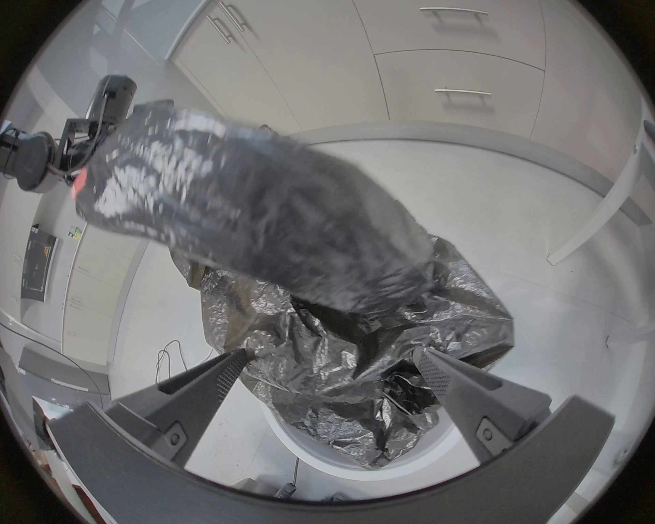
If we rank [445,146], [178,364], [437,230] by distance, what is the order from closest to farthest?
[437,230] < [445,146] < [178,364]

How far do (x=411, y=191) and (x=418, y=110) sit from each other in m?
0.26

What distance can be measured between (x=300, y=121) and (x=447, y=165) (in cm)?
57.7

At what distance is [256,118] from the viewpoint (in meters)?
0.64

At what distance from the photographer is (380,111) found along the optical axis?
1.484ft

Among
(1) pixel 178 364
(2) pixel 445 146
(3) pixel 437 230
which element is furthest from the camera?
(1) pixel 178 364

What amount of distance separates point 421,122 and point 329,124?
33.5 cm

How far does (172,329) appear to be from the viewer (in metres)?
0.69

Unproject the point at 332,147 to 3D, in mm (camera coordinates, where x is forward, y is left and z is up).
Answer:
(700, -24, 505)

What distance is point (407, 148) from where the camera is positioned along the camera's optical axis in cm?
53.5

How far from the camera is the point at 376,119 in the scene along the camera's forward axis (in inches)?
19.11

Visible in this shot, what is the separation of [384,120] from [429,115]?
0.15 metres

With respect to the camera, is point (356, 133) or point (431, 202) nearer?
point (431, 202)

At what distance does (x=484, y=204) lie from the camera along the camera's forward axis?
0.36 m

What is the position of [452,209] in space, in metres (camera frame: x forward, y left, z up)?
(0.395, -0.330, 0.136)

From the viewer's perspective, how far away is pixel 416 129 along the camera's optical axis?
0.48m

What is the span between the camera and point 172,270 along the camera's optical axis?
0.89 meters

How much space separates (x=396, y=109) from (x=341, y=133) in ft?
0.90

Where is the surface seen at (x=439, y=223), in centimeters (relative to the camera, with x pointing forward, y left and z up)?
(39.7, -28.4, 9.5)

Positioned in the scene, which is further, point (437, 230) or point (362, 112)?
point (362, 112)

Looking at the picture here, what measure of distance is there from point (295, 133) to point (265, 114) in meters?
0.16

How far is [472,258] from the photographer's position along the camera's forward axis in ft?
1.10
